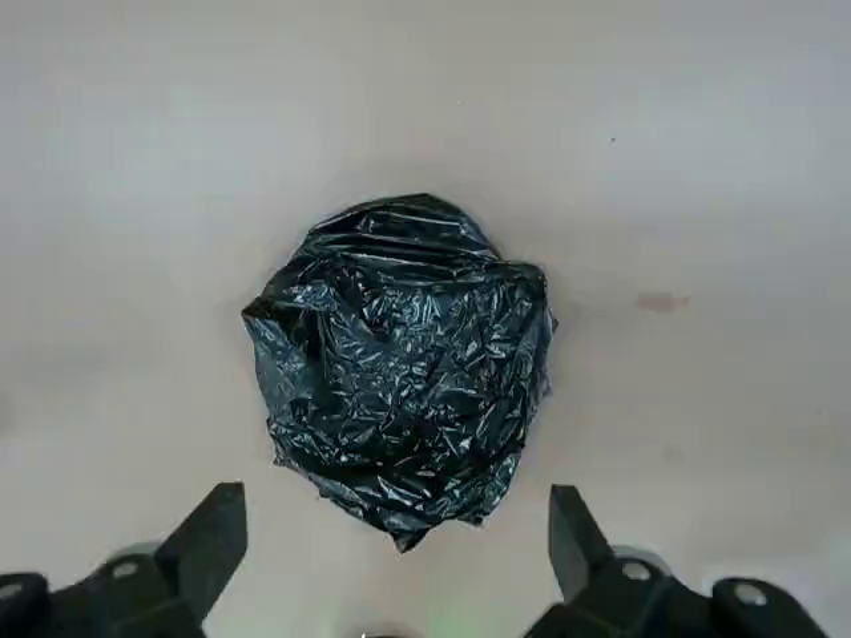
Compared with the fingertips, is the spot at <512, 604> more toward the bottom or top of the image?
bottom
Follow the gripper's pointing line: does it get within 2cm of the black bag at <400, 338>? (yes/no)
no
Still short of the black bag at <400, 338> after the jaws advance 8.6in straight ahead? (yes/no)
yes
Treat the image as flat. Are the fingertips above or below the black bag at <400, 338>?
below
